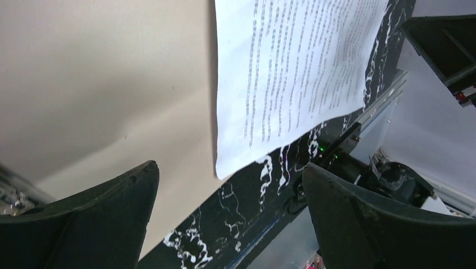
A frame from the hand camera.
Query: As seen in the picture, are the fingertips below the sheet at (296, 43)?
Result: yes
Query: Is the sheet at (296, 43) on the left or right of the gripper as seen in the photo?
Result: right
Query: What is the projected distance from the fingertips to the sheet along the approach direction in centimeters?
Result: 14.5
